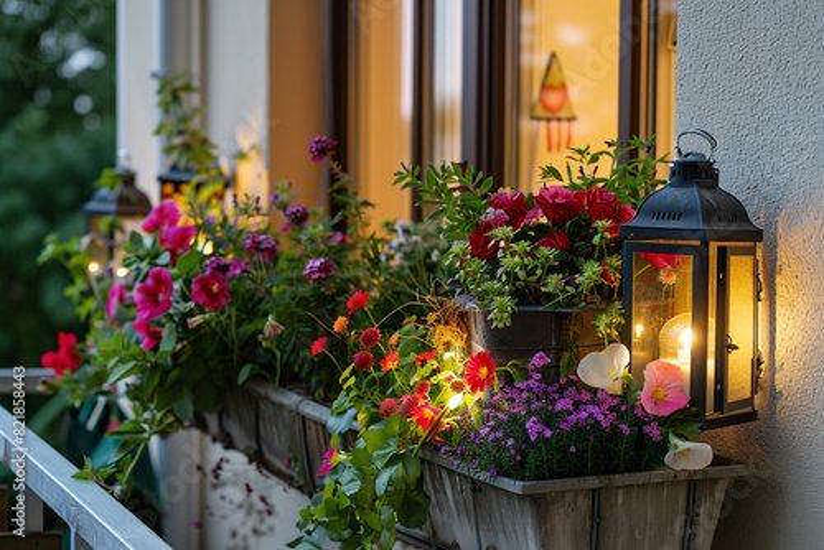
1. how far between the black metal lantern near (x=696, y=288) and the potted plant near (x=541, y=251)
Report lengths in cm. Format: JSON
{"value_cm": 21.4}
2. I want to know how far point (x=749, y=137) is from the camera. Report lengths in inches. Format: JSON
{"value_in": 73.7}
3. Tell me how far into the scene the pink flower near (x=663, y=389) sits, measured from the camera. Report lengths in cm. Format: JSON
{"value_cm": 179.6}
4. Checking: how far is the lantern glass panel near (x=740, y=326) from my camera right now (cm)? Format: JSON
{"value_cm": 181.0}
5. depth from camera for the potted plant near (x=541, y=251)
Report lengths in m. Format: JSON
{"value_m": 1.883}
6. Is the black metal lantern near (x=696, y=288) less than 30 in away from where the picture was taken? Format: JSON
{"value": false}
